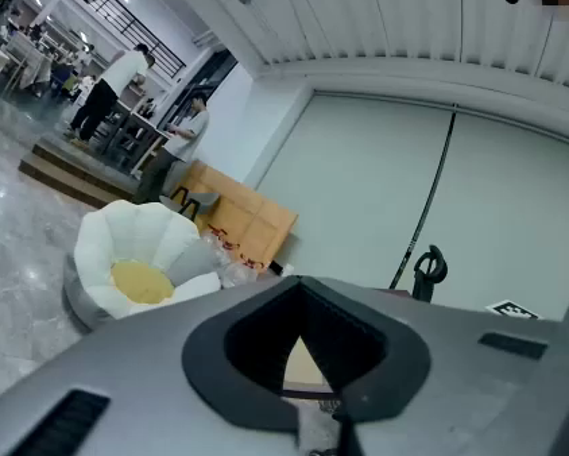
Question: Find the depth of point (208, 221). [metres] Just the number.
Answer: 2.15

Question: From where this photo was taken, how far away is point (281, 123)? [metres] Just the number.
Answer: 2.09

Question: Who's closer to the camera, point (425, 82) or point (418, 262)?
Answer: point (418, 262)

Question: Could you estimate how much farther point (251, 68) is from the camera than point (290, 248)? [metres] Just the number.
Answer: 0.60

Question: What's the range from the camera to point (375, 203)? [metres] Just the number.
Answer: 1.55

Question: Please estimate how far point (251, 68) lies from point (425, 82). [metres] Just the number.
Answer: 2.47

